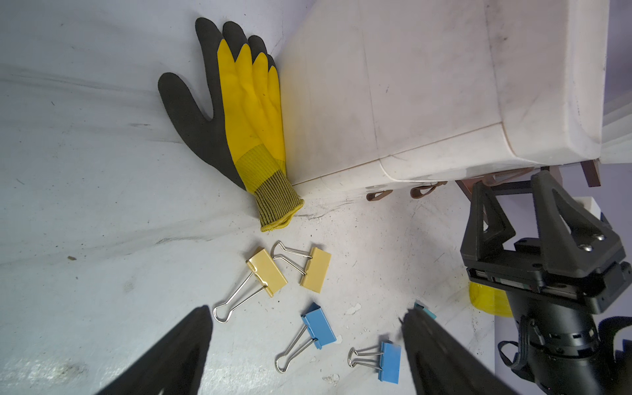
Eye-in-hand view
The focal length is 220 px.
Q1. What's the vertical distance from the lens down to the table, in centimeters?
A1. 26.4 cm

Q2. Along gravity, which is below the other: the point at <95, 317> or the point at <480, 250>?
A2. the point at <95, 317>

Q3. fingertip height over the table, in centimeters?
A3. 18.1 cm

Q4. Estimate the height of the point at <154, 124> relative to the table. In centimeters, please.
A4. 0.0 cm

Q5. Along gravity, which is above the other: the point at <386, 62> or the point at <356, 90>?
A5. the point at <386, 62>

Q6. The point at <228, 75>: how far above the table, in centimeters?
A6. 3.4 cm

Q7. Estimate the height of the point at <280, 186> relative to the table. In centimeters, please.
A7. 3.3 cm

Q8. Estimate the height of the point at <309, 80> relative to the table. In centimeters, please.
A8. 7.3 cm

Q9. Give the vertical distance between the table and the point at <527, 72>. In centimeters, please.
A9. 24.4 cm

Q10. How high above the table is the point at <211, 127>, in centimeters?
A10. 2.3 cm

